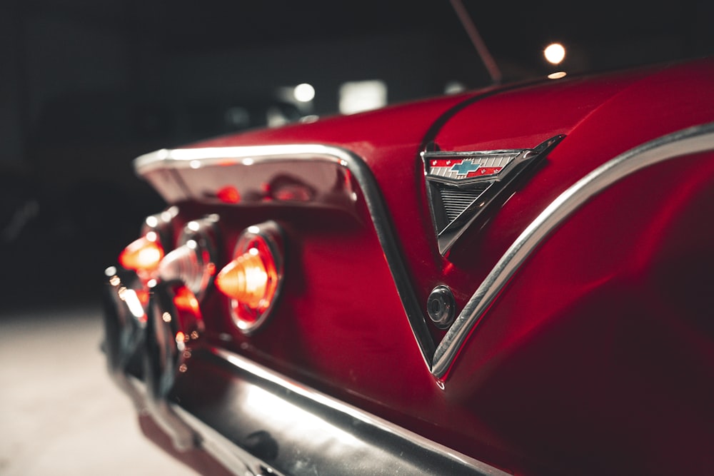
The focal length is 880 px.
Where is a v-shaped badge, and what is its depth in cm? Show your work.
Location: (471, 183)
Opposite edges: (431, 212), (561, 135)
Size in pixels = √((561 − 431)² + (212 − 135)²) = 151 px
Physical size ≈ 14.6 cm
Distance = focal length × physical size ÷ size in pixels = 880 × 14.6 ÷ 151 = 85.1 cm
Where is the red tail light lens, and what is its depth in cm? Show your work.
Location: (253, 275)
Opposite edges: (242, 330), (266, 222)
Size in pixels = √((266 − 242)² + (330 − 222)²) = 111 px
Physical size ≈ 13.6 cm
Distance = focal length × physical size ÷ size in pixels = 880 × 13.6 ÷ 111 = 107.8 cm
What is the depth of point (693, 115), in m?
0.741
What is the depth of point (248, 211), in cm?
113.2
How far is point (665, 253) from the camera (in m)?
0.755
